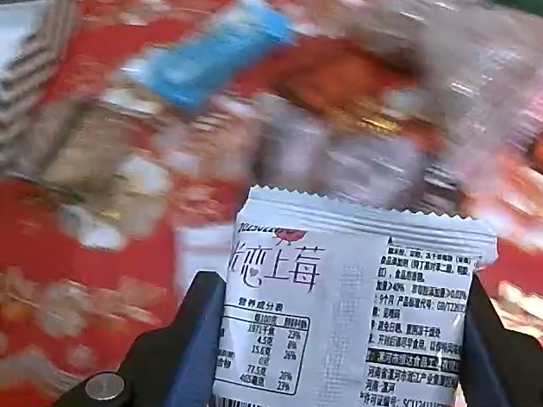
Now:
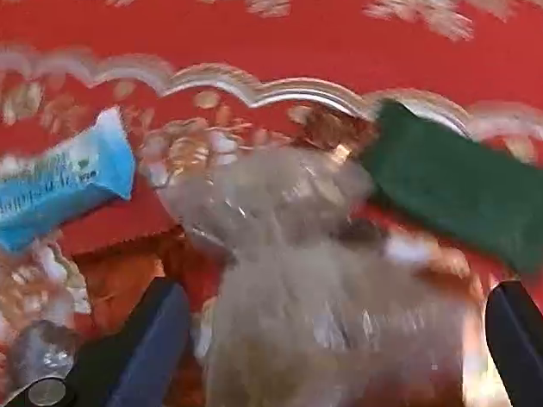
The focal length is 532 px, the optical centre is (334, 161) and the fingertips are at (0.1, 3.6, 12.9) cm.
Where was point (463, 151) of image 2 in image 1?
out of view
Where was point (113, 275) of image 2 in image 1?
[319, 76]
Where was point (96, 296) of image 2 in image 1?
[309, 94]
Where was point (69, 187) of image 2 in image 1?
[244, 36]
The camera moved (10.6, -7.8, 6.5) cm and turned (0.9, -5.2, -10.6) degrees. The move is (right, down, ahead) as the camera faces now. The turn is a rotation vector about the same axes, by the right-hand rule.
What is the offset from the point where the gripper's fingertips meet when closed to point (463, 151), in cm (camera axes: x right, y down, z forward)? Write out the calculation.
Same point in image 1: out of view, so can't triangulate
Estimated depth ~ 22.2 cm
Right of the camera = (x - centre x) * depth / focal length = (463 - 334) * 22.2 / 532 = 5.4 cm
Down from the camera = (y - centre y) * depth / focal length = (151 - 161) * 22.2 / 532 = -0.4 cm
Offset = (right, down, depth) - fingertips = (5.4, -0.4, 22.2) - (0.1, 3.6, 12.9) = (5.3, -4.0, 9.3) cm
If I closed now, would that point be between the fingertips? no
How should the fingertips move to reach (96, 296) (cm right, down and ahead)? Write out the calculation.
Same point in image 1: (309, 94)
Lens distortion: too large to triangulate
Estimated depth ~ 18.0 cm
Right of the camera ~ -8.9 cm
Down from the camera ~ 5.0 cm
Offset = (right, down, depth) - fingertips = (-8.9, 5.0, 18.0) - (0.1, 3.6, 12.9) = (-9.0, 1.4, 5.1) cm
If I closed now, would that point be between the fingertips? no
